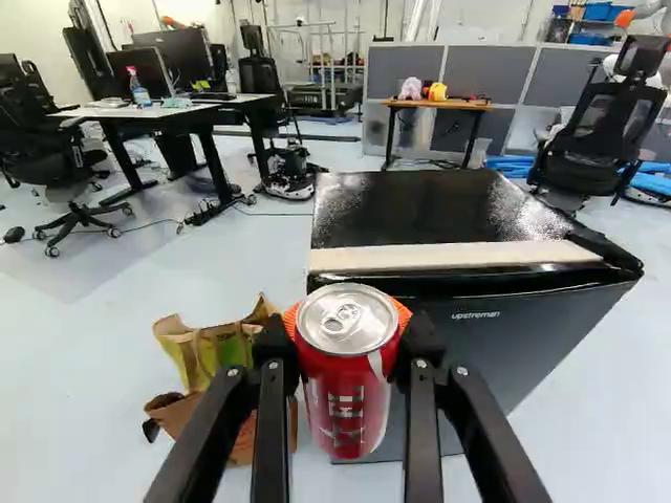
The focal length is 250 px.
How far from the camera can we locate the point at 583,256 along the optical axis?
36.6 cm

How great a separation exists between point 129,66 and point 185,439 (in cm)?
245.2

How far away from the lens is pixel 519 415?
2.994 ft

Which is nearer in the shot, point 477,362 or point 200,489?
point 200,489

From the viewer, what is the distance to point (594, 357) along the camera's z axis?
109.9 centimetres

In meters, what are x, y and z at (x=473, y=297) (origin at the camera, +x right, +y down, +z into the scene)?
(0.175, 0.048, 0.343)

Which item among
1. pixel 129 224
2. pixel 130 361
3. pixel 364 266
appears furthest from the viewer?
pixel 129 224

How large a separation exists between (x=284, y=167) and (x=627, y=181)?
2551 mm

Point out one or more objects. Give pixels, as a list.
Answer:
- cylindrical red metal can (344, 402)

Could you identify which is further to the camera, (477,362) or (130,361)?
(130,361)

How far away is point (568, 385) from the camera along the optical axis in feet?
3.294

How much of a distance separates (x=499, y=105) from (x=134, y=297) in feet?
11.977

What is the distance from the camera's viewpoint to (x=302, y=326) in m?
0.122

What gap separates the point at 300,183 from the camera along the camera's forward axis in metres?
2.315

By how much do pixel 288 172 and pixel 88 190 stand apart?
210.0 centimetres

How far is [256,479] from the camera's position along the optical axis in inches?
3.18

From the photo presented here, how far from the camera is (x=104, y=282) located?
4.868ft

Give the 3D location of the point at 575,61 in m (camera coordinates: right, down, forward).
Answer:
(2.195, -1.923, 2.300)
